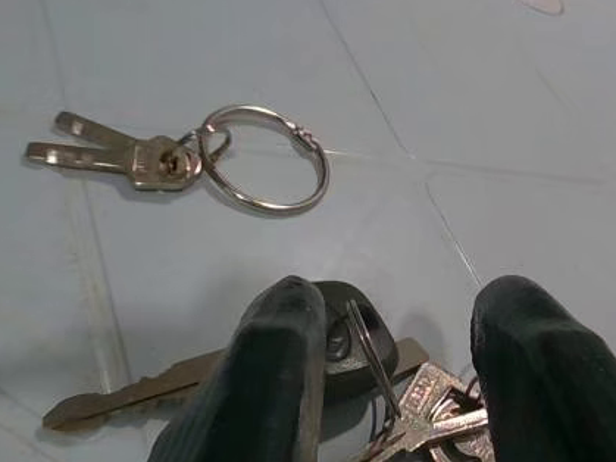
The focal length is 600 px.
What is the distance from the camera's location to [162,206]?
16.7 centimetres

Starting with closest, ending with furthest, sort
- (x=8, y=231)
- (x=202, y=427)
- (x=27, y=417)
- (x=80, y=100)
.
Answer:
1. (x=202, y=427)
2. (x=27, y=417)
3. (x=8, y=231)
4. (x=80, y=100)

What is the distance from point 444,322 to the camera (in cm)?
17.4

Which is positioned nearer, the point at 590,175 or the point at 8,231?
the point at 8,231

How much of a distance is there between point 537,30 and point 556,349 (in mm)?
317

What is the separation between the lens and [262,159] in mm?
192

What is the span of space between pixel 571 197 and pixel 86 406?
0.659ft

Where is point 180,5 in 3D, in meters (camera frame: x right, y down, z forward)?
(-0.047, -0.084, 0.230)

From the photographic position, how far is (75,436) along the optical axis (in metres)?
0.122

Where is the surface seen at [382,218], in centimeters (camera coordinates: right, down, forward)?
(2.4, -0.4, 19.4)

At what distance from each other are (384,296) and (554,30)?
25.8 centimetres

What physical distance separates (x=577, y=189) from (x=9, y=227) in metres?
0.212

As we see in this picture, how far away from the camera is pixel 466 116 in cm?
25.3

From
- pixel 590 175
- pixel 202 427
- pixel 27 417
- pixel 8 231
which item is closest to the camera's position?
pixel 202 427

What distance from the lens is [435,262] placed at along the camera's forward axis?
189 mm

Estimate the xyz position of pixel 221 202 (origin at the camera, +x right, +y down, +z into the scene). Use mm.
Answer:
(-25, -8, 175)

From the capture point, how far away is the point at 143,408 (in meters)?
0.129

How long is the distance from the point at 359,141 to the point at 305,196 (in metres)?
0.039

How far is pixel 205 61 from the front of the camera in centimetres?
21.3

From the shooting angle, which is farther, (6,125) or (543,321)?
(6,125)

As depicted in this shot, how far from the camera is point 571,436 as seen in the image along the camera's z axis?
6.2 centimetres

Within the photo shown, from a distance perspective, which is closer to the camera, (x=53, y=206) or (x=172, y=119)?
(x=53, y=206)

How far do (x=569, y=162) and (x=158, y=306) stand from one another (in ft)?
0.643
